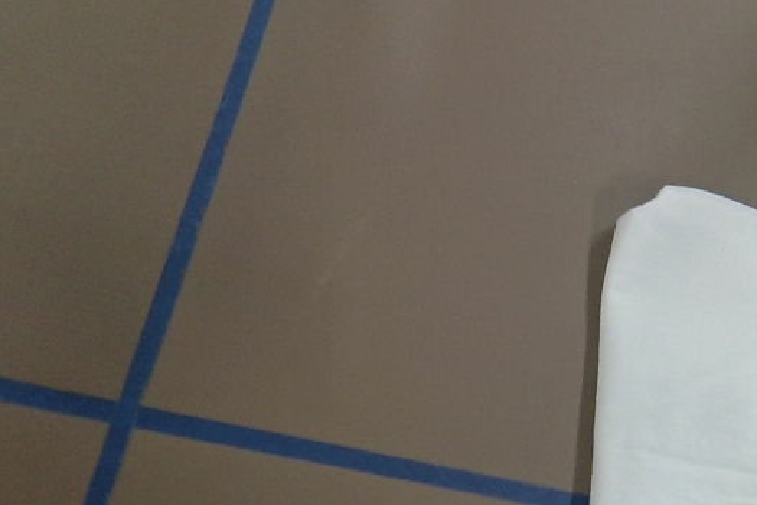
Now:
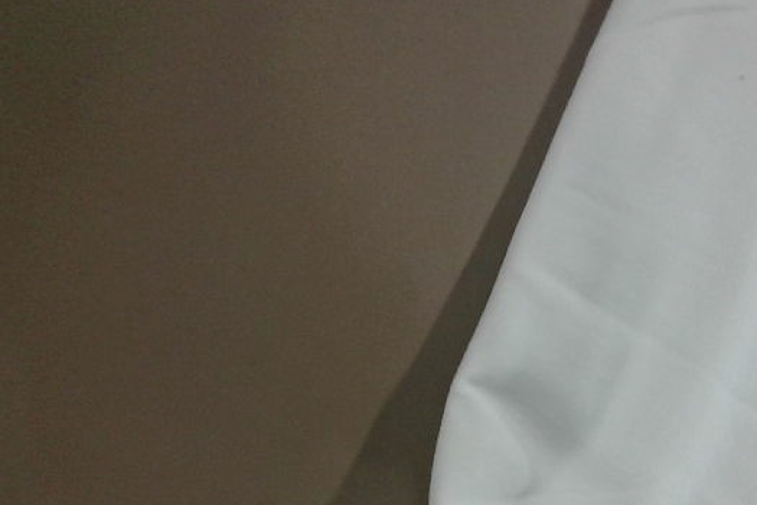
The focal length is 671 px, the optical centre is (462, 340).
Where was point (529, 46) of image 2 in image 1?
out of view
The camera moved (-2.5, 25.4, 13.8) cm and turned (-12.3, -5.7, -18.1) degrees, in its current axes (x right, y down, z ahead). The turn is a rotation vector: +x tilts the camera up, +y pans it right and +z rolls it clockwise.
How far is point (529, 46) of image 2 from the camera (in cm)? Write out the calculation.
In image 1: out of view, so can't triangulate
Estimated depth ~ 18.5 cm
